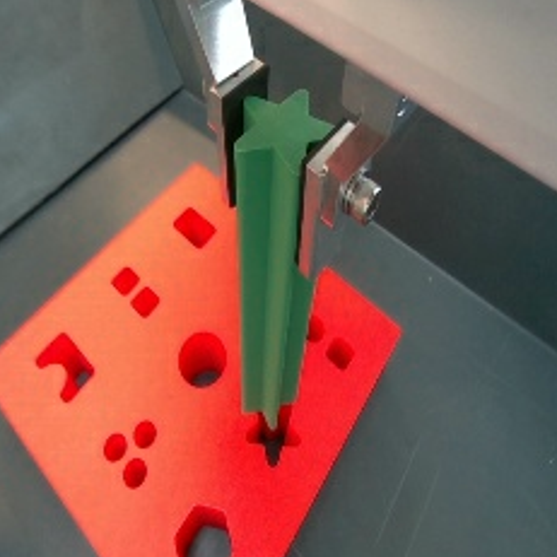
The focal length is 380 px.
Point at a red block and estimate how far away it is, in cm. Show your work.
Pixel: (112, 387)
Opposite edges: (74, 274), (308, 508)
Size in the image = √((308 − 74)² + (508 − 274)²) = 331 px
Physical size ≈ 22.9 cm
Depth = focal length × physical size ÷ size in the image = 380 × 22.9 ÷ 331 = 26.3 cm
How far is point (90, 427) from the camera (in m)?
0.26
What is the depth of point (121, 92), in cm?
46.7
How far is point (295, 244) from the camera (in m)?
0.14
